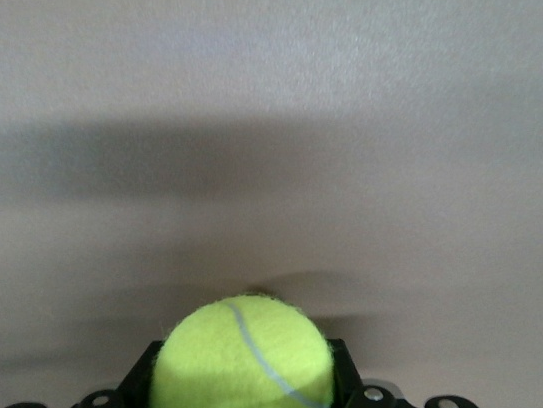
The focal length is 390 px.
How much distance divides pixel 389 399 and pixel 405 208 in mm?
71

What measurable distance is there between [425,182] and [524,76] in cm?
5.1

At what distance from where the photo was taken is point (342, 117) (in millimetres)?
142

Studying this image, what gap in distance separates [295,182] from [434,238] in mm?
61

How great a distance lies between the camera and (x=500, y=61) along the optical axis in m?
0.138

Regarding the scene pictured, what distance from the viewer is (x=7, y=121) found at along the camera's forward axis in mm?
140

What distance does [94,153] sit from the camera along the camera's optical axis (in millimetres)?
143

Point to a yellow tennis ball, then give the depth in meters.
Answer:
(241,374), 0.114 meters

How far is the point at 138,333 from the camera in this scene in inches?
6.34

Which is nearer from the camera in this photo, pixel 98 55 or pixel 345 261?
pixel 98 55

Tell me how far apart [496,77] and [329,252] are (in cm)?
8.8

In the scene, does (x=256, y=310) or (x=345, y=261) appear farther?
(x=345, y=261)

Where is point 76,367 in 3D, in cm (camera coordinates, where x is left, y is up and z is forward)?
(8.4, -7.1, 16.4)

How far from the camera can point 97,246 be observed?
0.151m

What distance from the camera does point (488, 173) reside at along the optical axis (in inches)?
5.82

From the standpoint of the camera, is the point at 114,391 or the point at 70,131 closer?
the point at 114,391

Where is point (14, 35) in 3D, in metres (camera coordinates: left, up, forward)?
(0.088, 0.057, 0.133)

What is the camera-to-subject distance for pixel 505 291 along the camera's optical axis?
0.160 m
